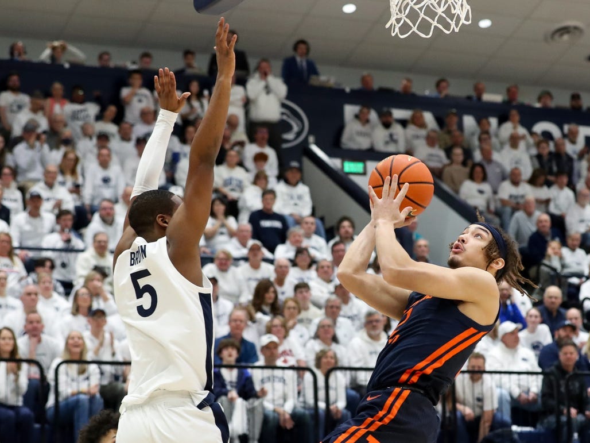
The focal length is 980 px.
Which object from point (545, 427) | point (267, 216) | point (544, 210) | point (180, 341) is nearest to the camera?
point (180, 341)

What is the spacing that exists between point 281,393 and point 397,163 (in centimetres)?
529

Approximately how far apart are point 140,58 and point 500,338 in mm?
8981

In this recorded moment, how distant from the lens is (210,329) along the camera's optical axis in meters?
4.51

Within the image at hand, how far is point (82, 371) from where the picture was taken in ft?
32.1

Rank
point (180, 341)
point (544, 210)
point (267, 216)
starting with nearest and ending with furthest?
point (180, 341) < point (267, 216) < point (544, 210)

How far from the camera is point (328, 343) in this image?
36.8ft

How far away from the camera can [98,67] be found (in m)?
16.9

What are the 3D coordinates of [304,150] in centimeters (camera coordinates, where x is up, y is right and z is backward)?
(130, 17, -1800)

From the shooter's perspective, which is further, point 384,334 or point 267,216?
point 267,216

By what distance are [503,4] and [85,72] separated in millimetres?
7648

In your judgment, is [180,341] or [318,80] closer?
[180,341]

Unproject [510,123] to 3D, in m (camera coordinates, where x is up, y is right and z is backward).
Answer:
(1.88, 4.13, -18.80)

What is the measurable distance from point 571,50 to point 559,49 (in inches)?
11.8

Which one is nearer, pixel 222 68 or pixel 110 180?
pixel 222 68

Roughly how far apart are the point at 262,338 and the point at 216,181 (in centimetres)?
488

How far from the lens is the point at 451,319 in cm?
463

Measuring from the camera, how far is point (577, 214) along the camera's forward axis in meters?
16.9

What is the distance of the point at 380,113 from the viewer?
1873 centimetres

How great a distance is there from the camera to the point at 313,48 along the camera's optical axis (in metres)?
19.6

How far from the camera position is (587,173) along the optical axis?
18259 mm

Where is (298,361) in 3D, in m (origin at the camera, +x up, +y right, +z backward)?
(-1.54, 0.03, -10.85)

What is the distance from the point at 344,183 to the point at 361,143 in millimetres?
2235
